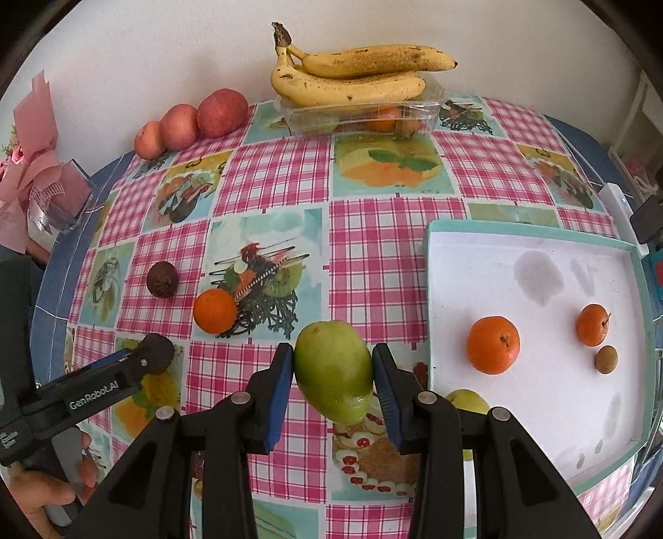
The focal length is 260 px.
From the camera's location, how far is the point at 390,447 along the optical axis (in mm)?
149

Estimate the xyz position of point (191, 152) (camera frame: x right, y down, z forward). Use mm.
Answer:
(-216, -205, 313)

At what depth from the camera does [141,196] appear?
288 millimetres

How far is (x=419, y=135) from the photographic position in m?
0.250

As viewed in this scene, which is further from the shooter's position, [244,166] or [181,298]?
[244,166]

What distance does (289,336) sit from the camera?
0.619 feet

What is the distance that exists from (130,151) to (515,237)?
2.301ft

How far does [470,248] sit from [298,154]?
20.5cm

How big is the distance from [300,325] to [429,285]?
9.8 cm

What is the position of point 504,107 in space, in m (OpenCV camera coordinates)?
(0.284, -0.290, 0.265)

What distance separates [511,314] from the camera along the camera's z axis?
16.3 cm

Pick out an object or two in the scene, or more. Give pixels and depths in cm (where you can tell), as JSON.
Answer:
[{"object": "tray", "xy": [433, 290]}, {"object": "green pear", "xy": [332, 370], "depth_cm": 10.4}, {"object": "clear box", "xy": [356, 114]}, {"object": "small brown fruit", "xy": [606, 360]}]

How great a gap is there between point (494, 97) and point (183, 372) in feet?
1.883

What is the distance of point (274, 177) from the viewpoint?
246 millimetres

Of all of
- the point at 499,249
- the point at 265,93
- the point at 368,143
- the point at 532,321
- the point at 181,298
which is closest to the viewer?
the point at 532,321

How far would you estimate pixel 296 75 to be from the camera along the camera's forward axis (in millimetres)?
199

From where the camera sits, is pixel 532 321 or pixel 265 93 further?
pixel 265 93

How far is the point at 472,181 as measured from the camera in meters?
0.210
